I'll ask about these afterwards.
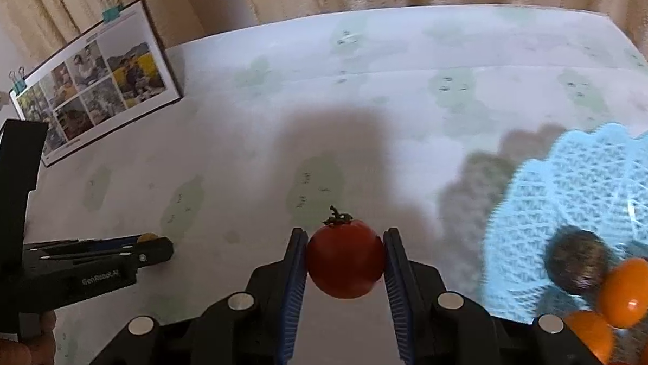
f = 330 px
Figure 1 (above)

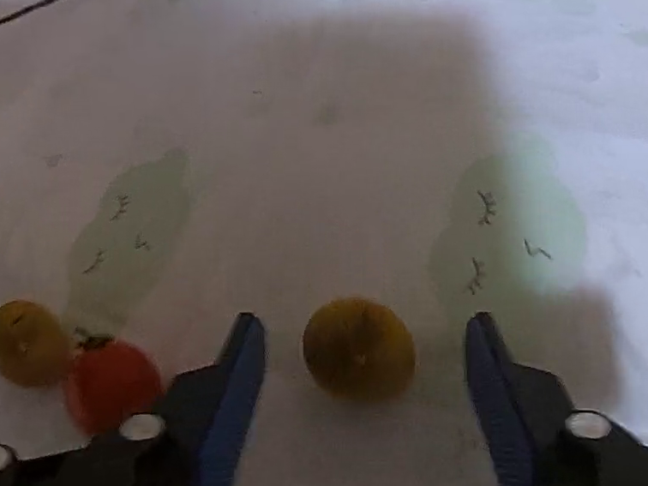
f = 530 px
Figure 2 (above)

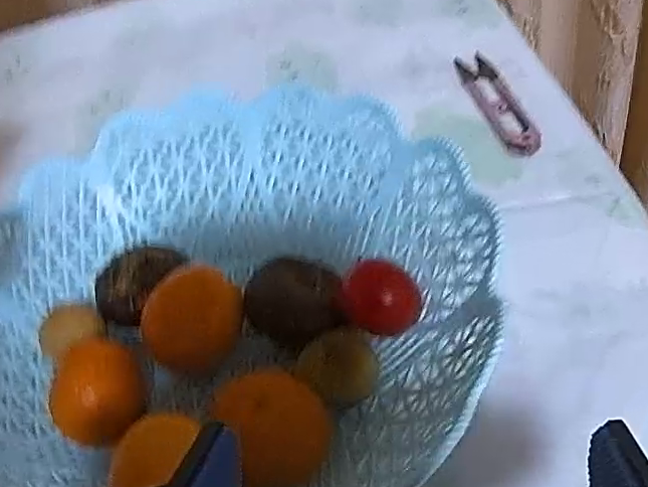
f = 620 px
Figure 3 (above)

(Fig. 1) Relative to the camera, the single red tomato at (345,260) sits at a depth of 10.8 cm.
